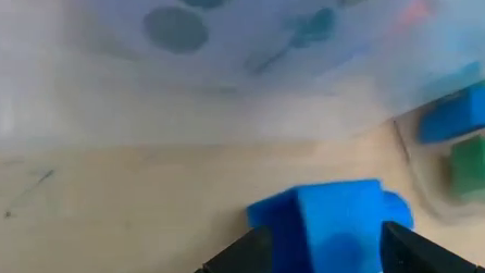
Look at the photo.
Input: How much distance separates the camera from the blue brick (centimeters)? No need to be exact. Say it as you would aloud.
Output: Ten centimetres
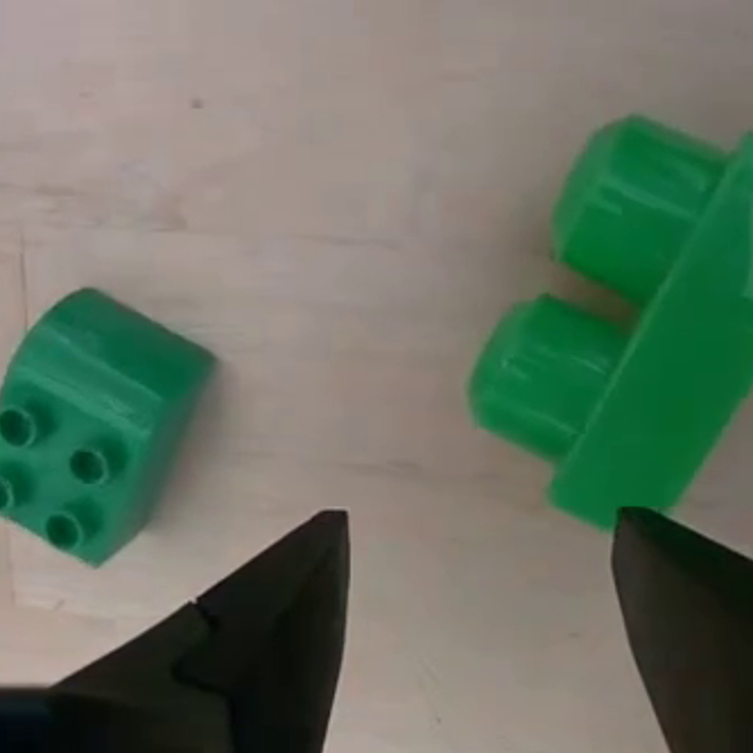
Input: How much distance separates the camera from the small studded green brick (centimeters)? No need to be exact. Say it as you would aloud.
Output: Fifteen centimetres
